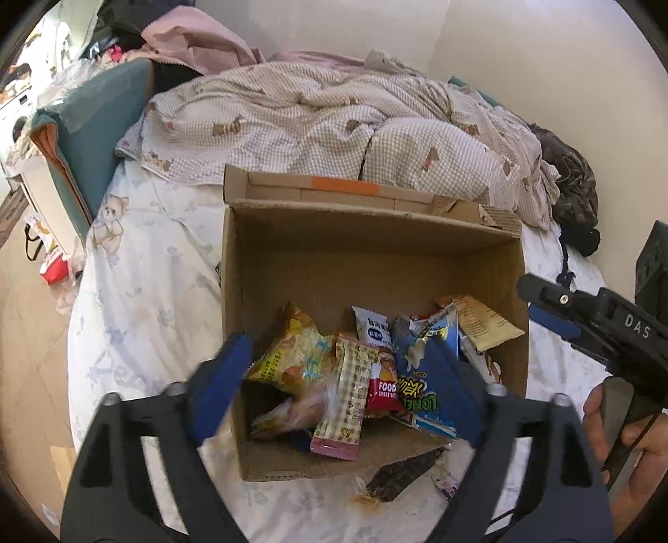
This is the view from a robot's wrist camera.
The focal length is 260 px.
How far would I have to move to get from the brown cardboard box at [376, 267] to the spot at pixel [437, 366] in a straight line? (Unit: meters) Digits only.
0.188

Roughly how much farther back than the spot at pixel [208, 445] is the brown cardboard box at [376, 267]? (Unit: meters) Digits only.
0.101

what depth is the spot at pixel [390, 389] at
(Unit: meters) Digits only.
0.194

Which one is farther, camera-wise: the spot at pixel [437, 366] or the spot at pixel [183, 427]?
spot at pixel [437, 366]

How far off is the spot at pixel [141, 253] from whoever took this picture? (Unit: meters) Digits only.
0.281

